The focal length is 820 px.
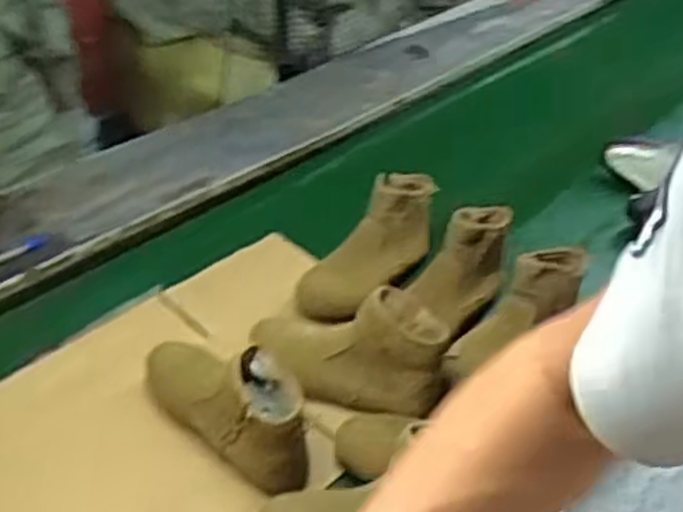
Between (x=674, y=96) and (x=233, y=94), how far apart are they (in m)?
1.313

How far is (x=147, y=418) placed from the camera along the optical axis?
1.064 meters

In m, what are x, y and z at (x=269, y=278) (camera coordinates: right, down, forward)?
(-0.111, 0.035, 1.268)

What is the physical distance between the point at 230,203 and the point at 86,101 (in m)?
1.237

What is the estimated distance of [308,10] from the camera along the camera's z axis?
2733 millimetres

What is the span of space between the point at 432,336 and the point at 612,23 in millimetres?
1374

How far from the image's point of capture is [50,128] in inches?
89.45

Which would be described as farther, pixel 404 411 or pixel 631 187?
pixel 631 187

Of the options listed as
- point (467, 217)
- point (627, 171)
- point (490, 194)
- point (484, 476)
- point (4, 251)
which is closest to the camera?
point (484, 476)

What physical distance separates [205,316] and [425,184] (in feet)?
1.298

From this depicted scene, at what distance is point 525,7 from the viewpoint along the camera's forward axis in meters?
1.963

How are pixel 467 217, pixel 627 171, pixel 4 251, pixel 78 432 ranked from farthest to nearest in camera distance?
1. pixel 627 171
2. pixel 4 251
3. pixel 467 217
4. pixel 78 432

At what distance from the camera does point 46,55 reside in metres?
2.237

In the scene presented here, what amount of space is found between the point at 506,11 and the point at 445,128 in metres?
0.424

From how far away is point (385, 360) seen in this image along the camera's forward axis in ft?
3.366

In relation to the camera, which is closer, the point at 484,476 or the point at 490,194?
the point at 484,476

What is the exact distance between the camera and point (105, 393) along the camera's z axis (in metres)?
1.078

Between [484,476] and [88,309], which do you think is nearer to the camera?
[484,476]

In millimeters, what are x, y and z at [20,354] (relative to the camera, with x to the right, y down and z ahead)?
(-458, 140, 1188)

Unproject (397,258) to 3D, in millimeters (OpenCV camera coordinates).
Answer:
(84, 4, 1218)

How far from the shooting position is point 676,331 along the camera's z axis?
26.8 centimetres

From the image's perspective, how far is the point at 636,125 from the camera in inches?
75.62

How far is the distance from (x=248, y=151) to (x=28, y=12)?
3.289 ft
